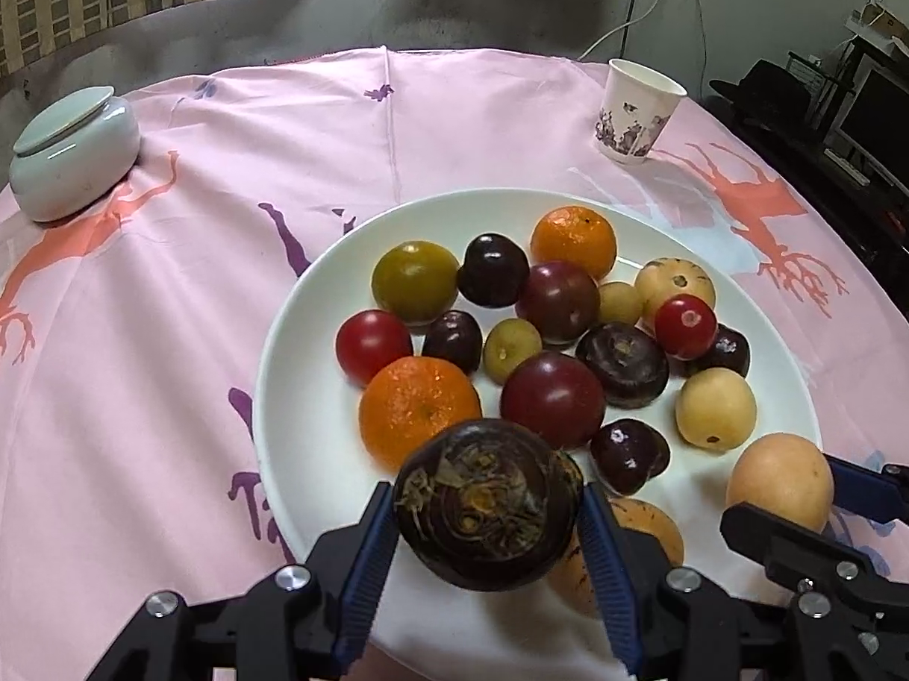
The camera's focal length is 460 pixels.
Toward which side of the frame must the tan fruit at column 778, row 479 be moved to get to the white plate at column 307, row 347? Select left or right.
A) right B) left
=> B) left
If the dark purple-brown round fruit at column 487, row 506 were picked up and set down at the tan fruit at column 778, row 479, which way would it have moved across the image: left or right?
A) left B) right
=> B) right
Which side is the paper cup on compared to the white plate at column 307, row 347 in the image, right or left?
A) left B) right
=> B) right
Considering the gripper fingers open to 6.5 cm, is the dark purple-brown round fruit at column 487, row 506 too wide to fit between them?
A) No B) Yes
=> A) No
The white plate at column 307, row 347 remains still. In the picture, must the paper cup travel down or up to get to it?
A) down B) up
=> A) down
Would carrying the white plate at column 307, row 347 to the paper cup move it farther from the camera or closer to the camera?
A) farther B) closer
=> A) farther
